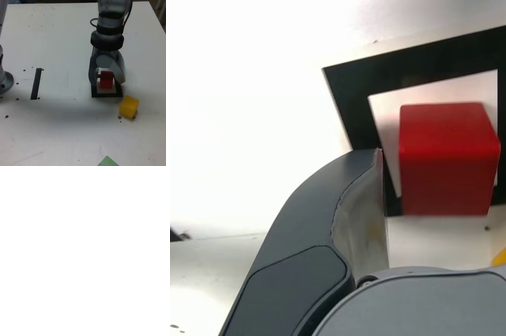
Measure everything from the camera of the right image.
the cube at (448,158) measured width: 4 cm.
